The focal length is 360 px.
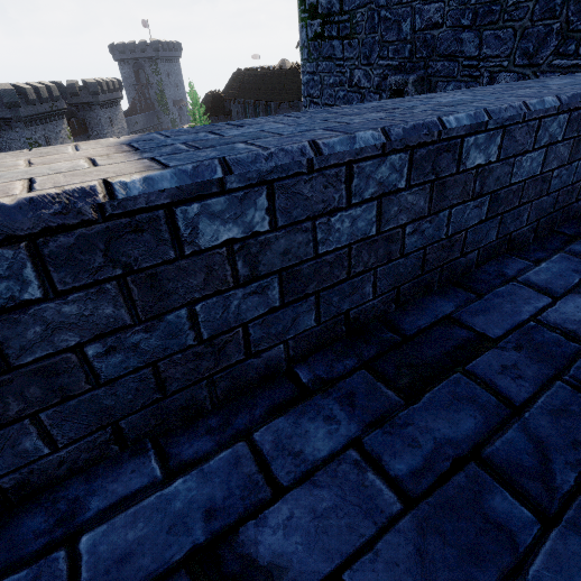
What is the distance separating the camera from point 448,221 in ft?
6.55

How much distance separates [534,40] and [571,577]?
21.6 feet

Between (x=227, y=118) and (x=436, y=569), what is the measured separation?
66.2 meters

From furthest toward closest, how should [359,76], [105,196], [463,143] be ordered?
[359,76]
[463,143]
[105,196]

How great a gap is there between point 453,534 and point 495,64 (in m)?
6.83

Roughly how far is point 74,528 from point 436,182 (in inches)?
81.2

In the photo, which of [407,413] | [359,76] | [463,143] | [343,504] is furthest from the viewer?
[359,76]

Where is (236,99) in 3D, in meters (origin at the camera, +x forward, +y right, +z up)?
(48.34, -7.50, 26.59)

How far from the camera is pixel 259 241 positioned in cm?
138

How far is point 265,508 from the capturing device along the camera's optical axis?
4.12 feet

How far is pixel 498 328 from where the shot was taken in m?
1.91

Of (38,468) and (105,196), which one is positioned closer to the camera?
(105,196)

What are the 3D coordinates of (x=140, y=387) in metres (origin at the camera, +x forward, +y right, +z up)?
(1.38, -0.56, -0.36)

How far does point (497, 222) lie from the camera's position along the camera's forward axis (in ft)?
7.57

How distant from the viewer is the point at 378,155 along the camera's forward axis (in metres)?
1.51

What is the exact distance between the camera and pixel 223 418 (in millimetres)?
1582

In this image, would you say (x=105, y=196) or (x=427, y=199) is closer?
(x=105, y=196)

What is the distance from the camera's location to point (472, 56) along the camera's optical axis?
5764mm

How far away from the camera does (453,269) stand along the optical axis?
2.25 metres

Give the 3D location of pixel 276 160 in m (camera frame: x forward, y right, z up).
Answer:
(1.28, -0.05, 0.47)

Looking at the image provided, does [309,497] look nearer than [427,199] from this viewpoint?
Yes

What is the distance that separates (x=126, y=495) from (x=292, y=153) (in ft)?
4.46

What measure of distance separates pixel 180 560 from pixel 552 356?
1761mm
